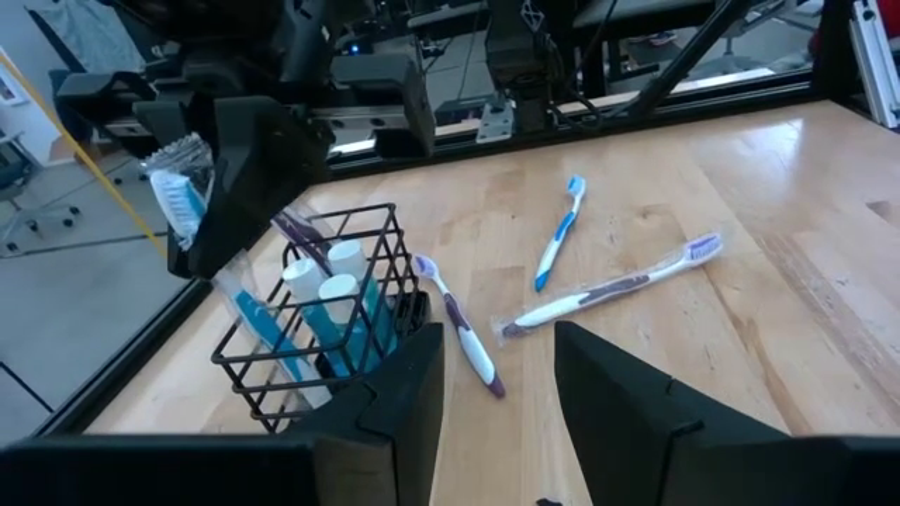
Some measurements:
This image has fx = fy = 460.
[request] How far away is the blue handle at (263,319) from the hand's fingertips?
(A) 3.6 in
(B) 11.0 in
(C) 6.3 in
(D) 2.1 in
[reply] (C) 6.3 in
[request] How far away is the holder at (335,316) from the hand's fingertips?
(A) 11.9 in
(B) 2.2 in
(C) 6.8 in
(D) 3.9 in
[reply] (C) 6.8 in
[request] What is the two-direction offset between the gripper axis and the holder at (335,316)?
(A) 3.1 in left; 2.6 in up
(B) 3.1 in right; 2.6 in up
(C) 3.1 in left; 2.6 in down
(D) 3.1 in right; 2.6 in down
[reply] (C) 3.1 in left; 2.6 in down
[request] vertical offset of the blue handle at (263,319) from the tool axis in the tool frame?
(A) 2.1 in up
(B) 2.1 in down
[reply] (B) 2.1 in down
